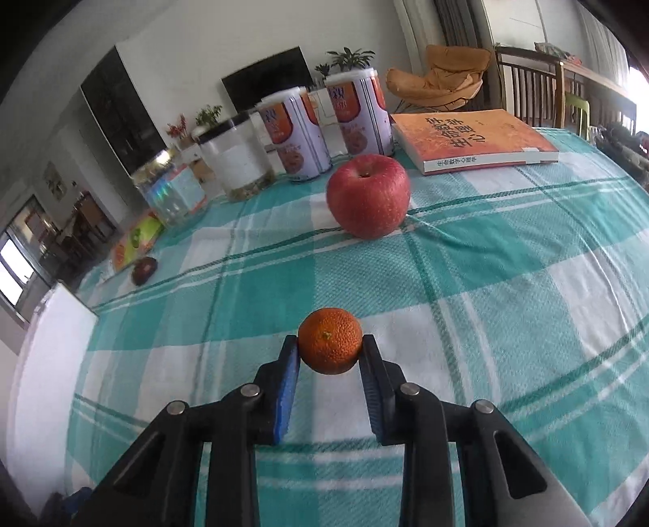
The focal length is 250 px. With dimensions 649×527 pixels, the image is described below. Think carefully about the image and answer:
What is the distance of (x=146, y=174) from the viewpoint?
10.75 inches

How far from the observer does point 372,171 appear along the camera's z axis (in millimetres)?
169

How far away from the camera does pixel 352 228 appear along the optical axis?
7.42 inches

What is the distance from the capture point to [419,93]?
116.3 centimetres

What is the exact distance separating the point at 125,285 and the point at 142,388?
0.765 feet

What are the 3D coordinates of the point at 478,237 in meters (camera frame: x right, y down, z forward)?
(0.116, -0.032, 0.167)

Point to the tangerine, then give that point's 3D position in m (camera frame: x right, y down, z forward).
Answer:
[329,339], at (0.001, 0.028, 0.111)

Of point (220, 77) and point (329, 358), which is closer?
point (329, 358)

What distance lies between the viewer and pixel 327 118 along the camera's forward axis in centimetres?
211.1

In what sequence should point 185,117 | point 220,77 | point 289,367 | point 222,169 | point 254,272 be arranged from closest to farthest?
1. point 289,367
2. point 254,272
3. point 222,169
4. point 220,77
5. point 185,117

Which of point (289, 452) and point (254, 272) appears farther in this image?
point (254, 272)

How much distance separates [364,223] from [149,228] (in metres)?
0.375

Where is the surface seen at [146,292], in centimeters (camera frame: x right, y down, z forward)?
(-24.4, 1.9, 26.9)

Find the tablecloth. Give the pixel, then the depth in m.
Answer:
[507,292], 0.133 m

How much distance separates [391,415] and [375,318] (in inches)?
3.40

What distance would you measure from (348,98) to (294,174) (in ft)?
0.394

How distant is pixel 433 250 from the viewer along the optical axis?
17.5 cm

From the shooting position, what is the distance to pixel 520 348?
0.356ft

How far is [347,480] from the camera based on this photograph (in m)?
0.097
